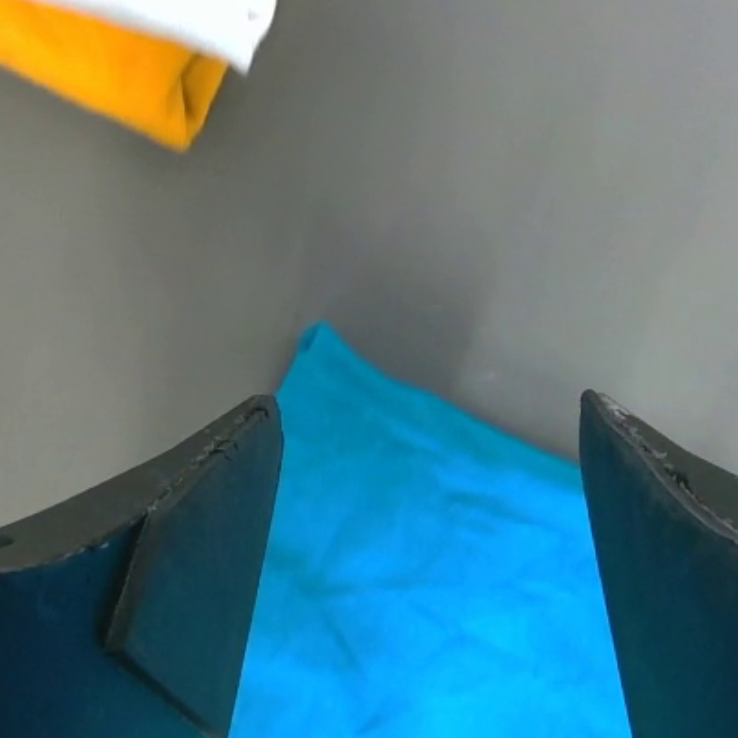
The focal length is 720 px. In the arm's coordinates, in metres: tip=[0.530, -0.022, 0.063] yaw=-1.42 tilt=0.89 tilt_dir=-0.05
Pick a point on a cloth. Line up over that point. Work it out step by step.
Cloth: pixel (432, 620)
Going straight down, the gripper lands at: (395, 395)
Offset right in the image ~ 0.010 m
Offset up in the image ~ -0.061 m
Image right, in the arm's axes = (cos(yaw), sin(yaw)) = (cos(-1.42), sin(-1.42)) = (0.150, -0.989)
Image up, in the arm's axes = (-sin(yaw), cos(yaw)) = (0.989, 0.150)
Move = offset right * image right + offset up * image up = 0.010 * (0.150, -0.989) + (-0.061) * (0.989, 0.150) = (-0.059, -0.019) m
Goal = tip + move = (0.530, -0.022) + (-0.059, -0.019) = (0.471, -0.041) m
Length of the move = sqrt((-0.059)**2 + (-0.019)**2) = 0.062 m
Lined up before the move (within 0.02 m)? 0.062 >= 0.02, so no
